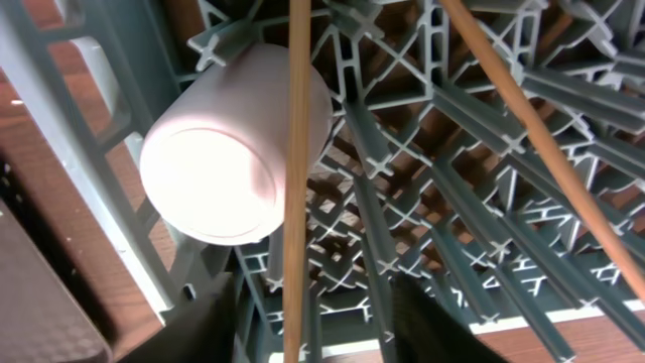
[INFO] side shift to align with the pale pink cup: 3.4cm to the left
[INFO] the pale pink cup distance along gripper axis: 2.8cm
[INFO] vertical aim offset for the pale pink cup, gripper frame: 3.4cm up
